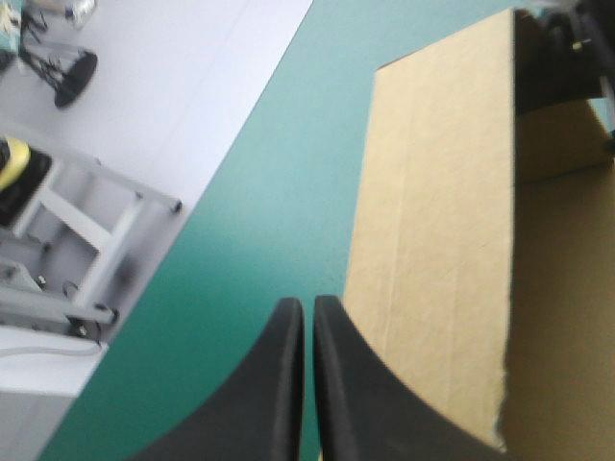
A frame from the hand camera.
The spot at column 158, row 279 is farther from the camera than the spot at column 345, row 133 by 95 mm.
The Euclidean distance from the spot at column 126, row 370 to the spot at column 602, row 302 measures 529 mm.
Between the spot at column 200, row 166 and the spot at column 160, row 296, the nearer to the camera turns out to be the spot at column 160, row 296.
From the spot at column 160, row 296 to the spot at column 200, row 166 it is 1505 mm.
In camera coordinates, the spot at column 126, row 370 has a depth of 606 mm.
Straight-line distance, the spot at column 158, row 279 to the spot at column 555, row 250: 479 mm.
Measured from the camera, the spot at column 602, row 302 is 336 mm away.
The spot at column 555, row 250 has a depth from the camera of 365 mm.
